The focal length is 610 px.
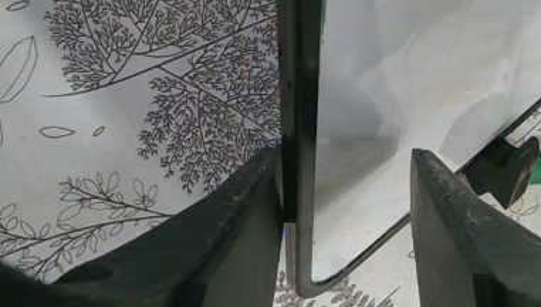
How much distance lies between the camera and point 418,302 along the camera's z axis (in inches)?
9.19

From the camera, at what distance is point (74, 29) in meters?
0.185

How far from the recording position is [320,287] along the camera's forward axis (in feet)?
0.603

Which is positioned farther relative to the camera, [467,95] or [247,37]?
[247,37]

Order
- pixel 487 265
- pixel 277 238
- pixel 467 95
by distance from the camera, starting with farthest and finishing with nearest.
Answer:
1. pixel 467 95
2. pixel 277 238
3. pixel 487 265

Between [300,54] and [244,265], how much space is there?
0.033 m

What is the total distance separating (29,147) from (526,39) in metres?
0.145

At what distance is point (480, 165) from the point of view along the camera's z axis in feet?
0.741

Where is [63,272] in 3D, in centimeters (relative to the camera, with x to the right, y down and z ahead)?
(-5.8, 3.3, 18.7)

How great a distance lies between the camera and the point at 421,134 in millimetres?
160

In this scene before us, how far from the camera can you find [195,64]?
199mm

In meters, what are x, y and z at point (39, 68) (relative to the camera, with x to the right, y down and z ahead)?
(-0.065, -0.025, 0.182)

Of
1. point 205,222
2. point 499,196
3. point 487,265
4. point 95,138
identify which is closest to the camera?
point 487,265

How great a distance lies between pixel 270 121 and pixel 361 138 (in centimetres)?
8.0

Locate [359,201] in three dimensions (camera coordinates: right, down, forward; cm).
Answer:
(2.3, 1.2, 15.8)

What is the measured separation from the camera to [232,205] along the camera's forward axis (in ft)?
0.347

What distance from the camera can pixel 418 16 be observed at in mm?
113

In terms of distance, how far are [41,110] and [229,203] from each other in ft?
0.323

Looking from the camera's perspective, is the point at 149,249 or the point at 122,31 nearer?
the point at 149,249

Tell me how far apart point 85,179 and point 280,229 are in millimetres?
78

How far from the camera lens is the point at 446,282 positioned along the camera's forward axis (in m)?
0.090

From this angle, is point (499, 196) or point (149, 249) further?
point (499, 196)

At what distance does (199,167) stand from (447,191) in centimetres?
10.6
